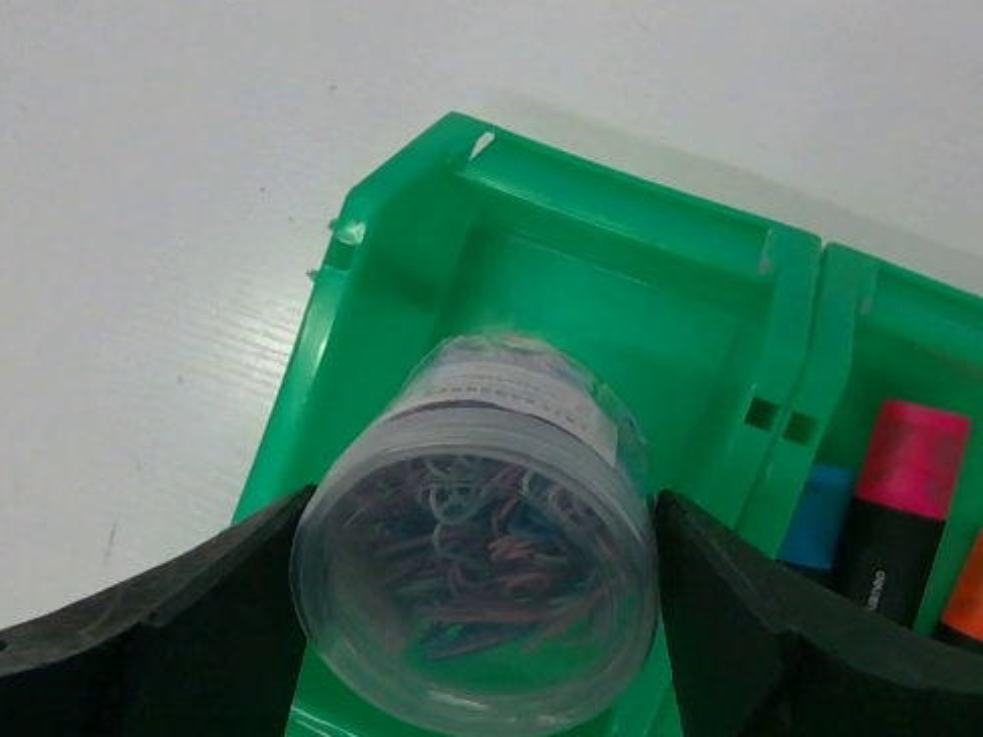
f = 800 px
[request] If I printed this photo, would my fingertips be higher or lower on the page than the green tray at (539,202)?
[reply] The fingertips are lower in the photo.
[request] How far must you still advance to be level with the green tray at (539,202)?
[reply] Approximately 113 mm.
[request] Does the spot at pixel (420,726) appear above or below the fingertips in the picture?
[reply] In the picture, the spot at pixel (420,726) is below the fingertips.
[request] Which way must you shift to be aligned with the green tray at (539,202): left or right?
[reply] Hmm, right.
